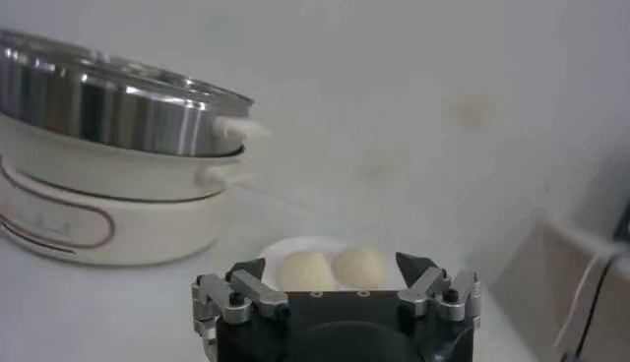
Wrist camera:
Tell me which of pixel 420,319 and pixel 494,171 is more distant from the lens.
Pixel 494,171, it's more distant.
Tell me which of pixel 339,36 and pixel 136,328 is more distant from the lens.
Pixel 339,36, it's more distant.
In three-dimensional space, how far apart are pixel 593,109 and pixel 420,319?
Roughly 28.4in.
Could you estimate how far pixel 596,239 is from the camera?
Close to 26.2in.
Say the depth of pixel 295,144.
Pixel 295,144 sits about 28.5in away.
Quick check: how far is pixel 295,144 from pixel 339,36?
About 9.4in apart.
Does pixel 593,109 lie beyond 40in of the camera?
no
